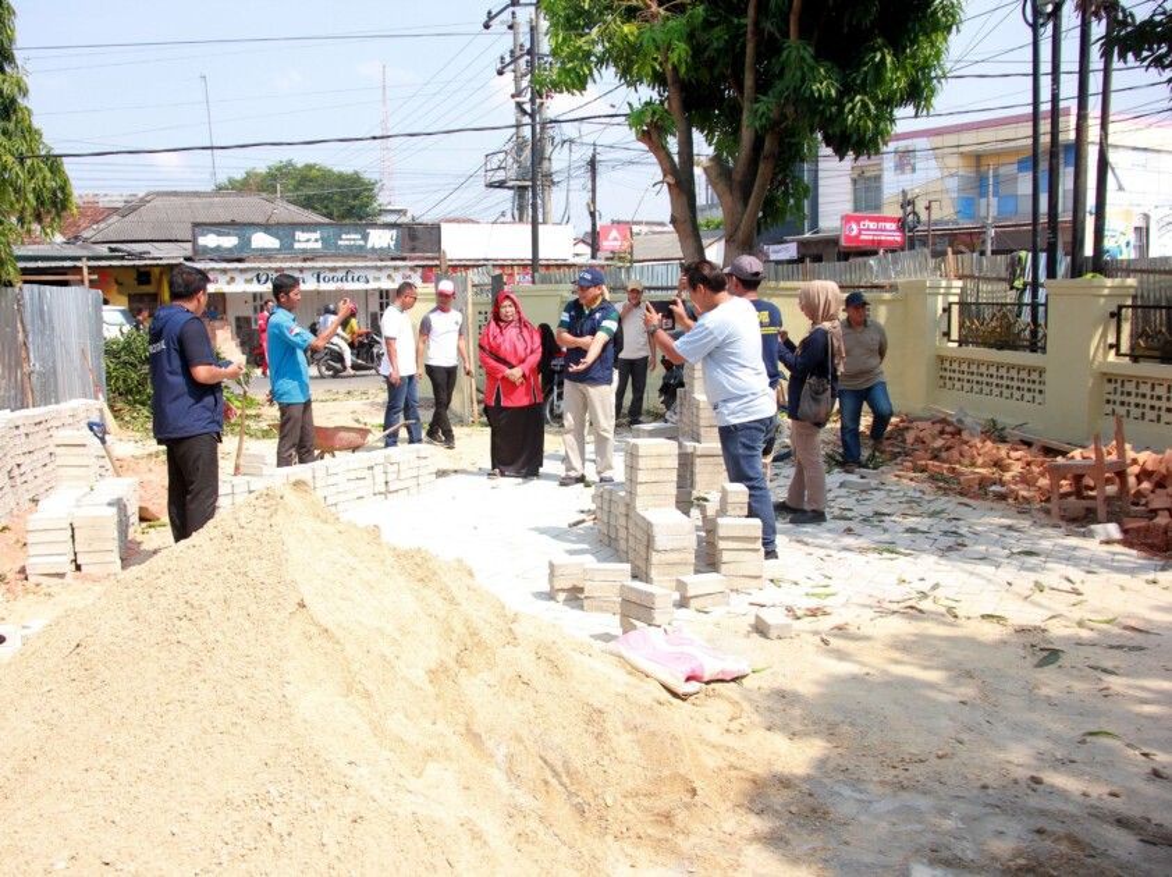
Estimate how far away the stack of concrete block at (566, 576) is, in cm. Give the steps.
Edges: (564, 556), (564, 601)
Actual size ≈ 25.6 cm
Apparent size = 601 − 556 = 45 px
Focal length ≈ 1100 px
Distance from the camera = focal length × actual size / apparent size = 1100 × 25.6 / 45 = 625.8 cm
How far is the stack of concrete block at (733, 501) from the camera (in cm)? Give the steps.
Edges: (733, 482), (733, 517)
Actual size ≈ 21.1 cm
Apparent size = 517 − 482 = 35 px
Distance from the camera = focal length × actual size / apparent size = 1100 × 21.1 / 35 = 663.1 cm
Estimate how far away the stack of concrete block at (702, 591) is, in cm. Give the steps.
Edges: (677, 591), (728, 591)
Actual size ≈ 28.5 cm
Apparent size = 728 − 677 = 51 px
Distance from the camera = focal length × actual size / apparent size = 1100 × 28.5 / 51 = 614.7 cm
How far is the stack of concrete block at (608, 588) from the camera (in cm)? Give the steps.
Edges: (606, 562), (606, 612)
Actual size ≈ 28.0 cm
Apparent size = 612 − 562 = 50 px
Distance from the camera = focal length × actual size / apparent size = 1100 × 28.0 / 50 = 616.0 cm
